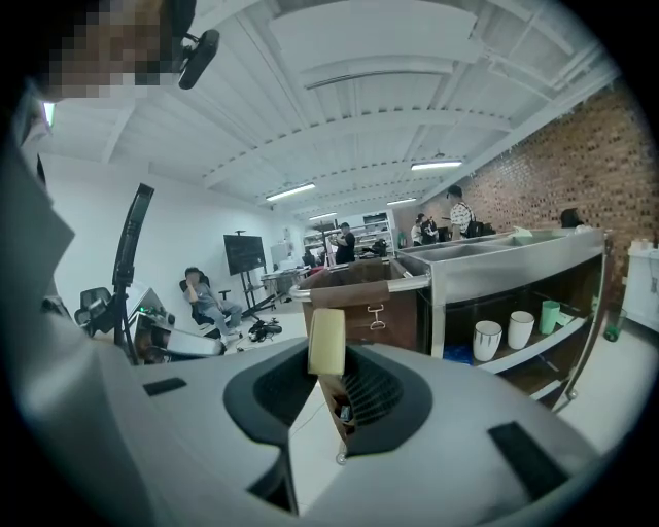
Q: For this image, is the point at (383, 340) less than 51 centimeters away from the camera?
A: Yes
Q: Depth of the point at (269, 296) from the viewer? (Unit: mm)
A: About 3939 millimeters from the camera.
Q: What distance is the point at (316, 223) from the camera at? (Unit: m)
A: About 4.93 meters from the camera.
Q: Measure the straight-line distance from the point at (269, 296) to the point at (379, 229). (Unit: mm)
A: Roughly 3707 millimeters.
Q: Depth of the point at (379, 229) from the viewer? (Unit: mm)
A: I'd estimate 4481 millimeters.
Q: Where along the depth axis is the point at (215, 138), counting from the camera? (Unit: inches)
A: 62 inches.
